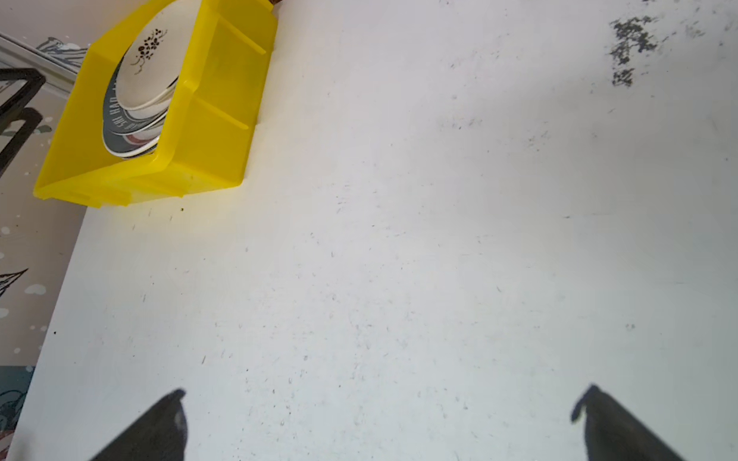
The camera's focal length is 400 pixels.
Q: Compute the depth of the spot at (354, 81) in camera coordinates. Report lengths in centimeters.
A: 38.3
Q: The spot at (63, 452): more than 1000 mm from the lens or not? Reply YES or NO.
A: NO
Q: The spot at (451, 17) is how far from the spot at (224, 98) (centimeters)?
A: 25.2
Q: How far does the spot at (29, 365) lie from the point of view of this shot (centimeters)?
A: 71.3
